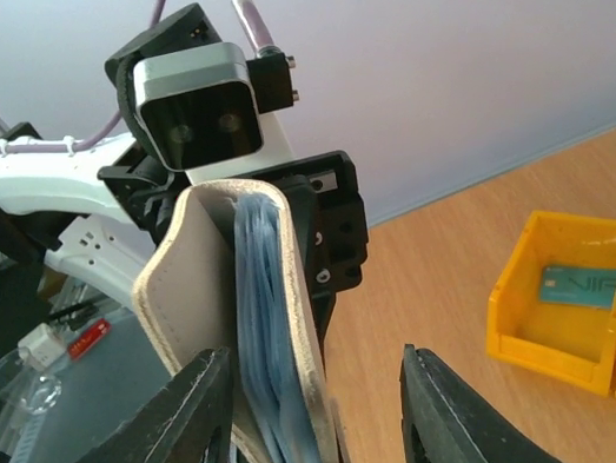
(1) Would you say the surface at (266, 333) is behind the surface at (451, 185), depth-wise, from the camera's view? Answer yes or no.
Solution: No
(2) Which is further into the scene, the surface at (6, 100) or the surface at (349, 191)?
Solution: The surface at (6, 100)
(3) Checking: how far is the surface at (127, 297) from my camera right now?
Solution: ~507mm
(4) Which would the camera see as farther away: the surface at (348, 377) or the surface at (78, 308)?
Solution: The surface at (78, 308)
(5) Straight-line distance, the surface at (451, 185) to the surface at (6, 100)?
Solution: ~736mm
